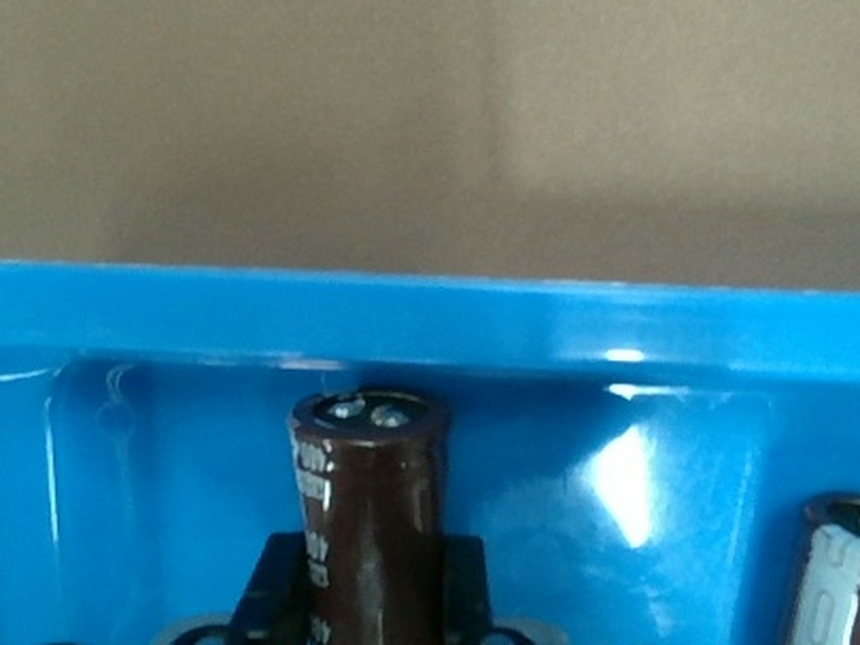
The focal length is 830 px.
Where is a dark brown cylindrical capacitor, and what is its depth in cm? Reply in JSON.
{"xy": [368, 446], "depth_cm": 13.5}
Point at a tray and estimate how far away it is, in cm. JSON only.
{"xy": [62, 452], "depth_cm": 17.1}
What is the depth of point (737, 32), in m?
0.149
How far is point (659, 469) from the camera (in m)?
0.164
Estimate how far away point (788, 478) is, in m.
0.162
